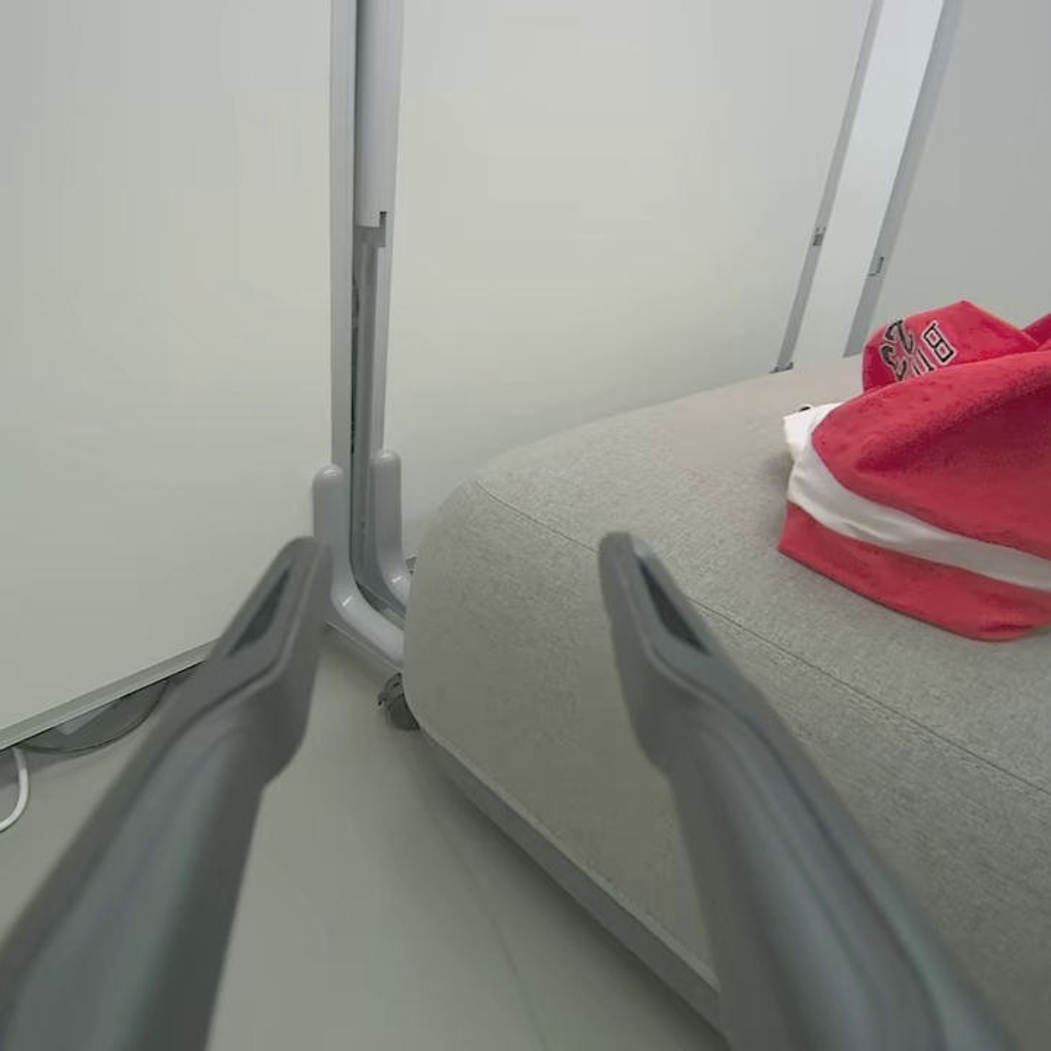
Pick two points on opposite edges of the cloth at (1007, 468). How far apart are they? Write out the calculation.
True span ≈ 15.7 cm
Opposite edges: (998, 638), (1016, 327)
Span in the image = √((1016 - 998)² + (638 - 327)²) = 312 px
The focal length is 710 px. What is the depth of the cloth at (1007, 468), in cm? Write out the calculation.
Depth = focal length · true span / span in the image = 710 · 15.7 / 312 = 35.7 cm
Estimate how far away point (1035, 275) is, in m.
1.12
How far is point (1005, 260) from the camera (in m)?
1.15
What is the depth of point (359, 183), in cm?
67.5
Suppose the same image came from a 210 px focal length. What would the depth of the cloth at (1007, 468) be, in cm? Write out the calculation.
Depth = focal length · true span / span in the image = 210 · 15.7 / 312 = 10.6 cm
